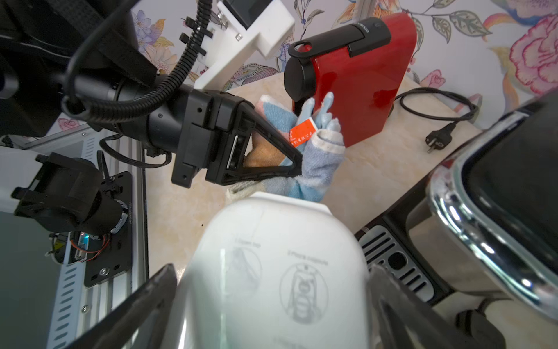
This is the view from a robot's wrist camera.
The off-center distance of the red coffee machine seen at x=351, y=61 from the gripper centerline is eleven centimetres to the right.
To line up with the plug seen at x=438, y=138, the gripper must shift right.
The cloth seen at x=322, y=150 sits ten centimetres from the gripper's fingertips.
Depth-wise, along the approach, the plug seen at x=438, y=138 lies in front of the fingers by thirty-one centimetres.
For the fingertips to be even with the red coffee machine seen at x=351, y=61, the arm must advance twenty-four centimetres.
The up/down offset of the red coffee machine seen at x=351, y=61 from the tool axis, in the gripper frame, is nine centimetres up.
